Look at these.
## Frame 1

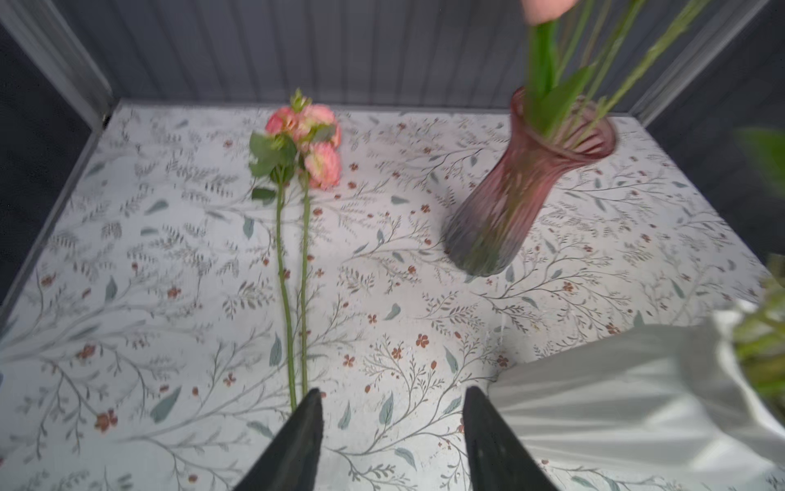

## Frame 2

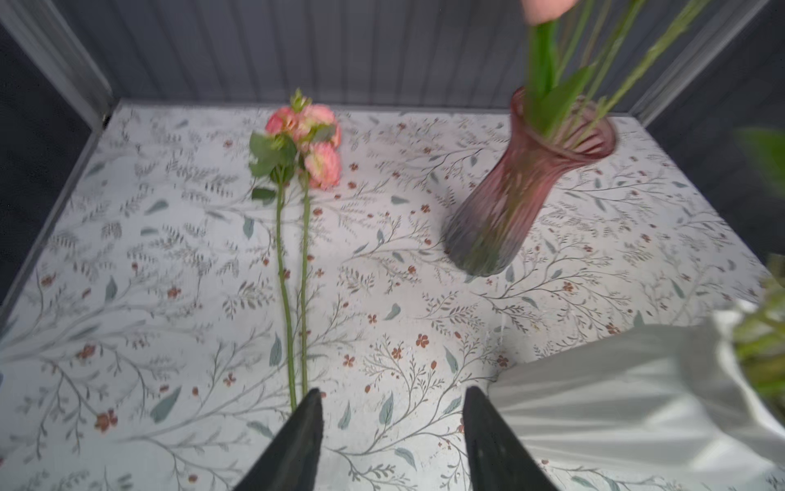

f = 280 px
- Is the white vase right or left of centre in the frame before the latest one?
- Right.
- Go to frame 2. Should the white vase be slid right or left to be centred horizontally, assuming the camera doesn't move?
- Left.
